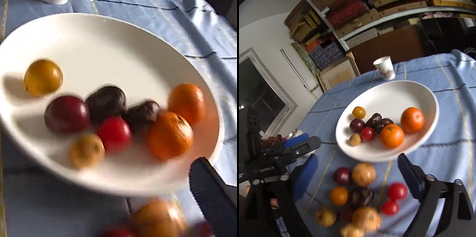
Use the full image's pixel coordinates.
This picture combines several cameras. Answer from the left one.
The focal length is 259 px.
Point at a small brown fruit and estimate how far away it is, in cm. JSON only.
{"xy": [86, 150], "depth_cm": 20.3}
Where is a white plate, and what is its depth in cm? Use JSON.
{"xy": [48, 32], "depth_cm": 31.5}
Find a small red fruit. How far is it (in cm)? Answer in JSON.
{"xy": [114, 133], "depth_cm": 21.8}
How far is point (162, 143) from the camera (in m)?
0.224
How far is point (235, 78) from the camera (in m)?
0.376
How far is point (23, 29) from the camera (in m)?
0.289
